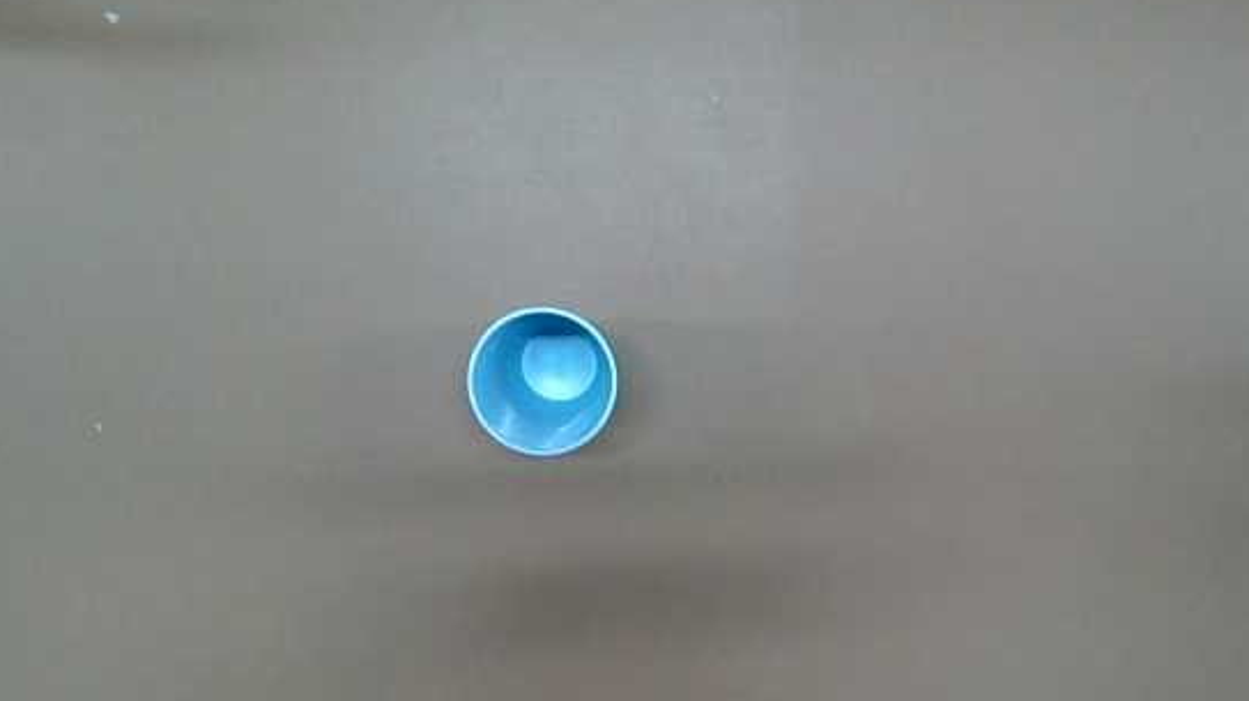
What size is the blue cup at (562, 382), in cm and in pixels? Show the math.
Actual size ≈ 8.7 cm
Opposite edges: (468, 382), (617, 382)
Size in pixels = 617 - 468 = 149 px
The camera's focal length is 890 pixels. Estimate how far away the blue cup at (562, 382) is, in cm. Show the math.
Depth = focal length · actual size / size in pixels = 890 · 8.7 / 149 = 52.0 cm
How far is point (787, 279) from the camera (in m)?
0.573
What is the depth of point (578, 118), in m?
0.545
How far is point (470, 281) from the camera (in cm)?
56.0
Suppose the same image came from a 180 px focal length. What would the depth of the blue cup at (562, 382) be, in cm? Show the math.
Depth = focal length · actual size / size in pixels = 180 · 8.7 / 149 = 10.5 cm
